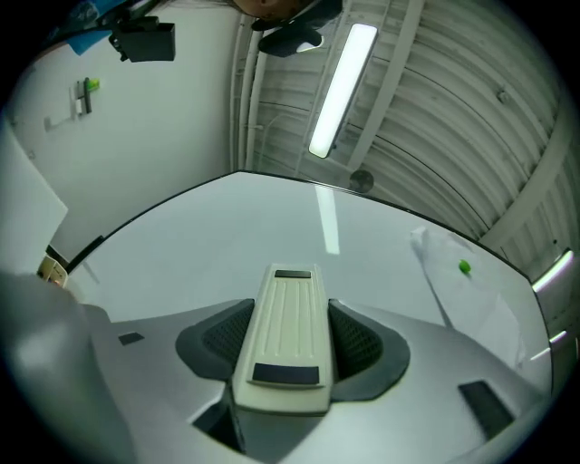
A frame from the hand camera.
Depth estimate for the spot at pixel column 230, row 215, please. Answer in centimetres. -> 25.9
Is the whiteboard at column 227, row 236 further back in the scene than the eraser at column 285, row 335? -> Yep.
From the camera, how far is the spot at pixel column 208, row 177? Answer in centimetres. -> 180.0
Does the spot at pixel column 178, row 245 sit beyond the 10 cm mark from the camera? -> Yep.
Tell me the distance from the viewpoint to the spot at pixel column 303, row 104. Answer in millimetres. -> 1209
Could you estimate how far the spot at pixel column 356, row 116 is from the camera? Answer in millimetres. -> 1015
